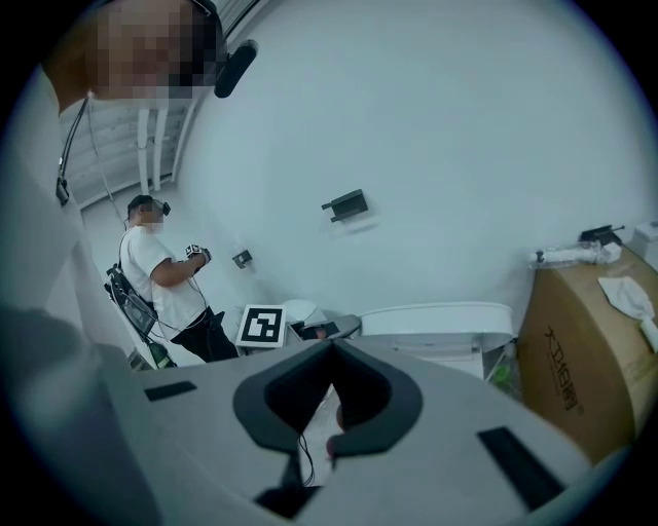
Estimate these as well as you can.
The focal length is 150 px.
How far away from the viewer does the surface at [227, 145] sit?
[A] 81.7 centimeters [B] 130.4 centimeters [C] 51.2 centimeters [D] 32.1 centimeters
A
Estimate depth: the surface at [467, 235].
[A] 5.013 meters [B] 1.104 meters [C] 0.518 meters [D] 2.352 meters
C
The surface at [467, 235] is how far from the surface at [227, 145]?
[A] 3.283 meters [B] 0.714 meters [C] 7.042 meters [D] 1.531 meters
D
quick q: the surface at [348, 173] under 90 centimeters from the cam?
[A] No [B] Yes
B
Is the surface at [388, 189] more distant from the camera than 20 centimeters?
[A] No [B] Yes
B
